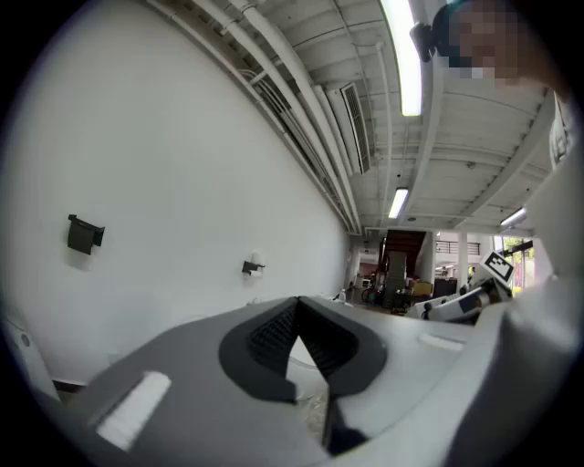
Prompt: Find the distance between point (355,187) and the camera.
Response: About 2646 millimetres from the camera.

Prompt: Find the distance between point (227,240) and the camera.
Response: About 965 millimetres from the camera.

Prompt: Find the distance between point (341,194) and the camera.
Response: About 2385 millimetres from the camera.

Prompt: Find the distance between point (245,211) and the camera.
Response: About 1081 millimetres from the camera.

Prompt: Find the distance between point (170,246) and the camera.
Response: About 631 millimetres from the camera.

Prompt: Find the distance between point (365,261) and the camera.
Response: About 4475 millimetres from the camera.

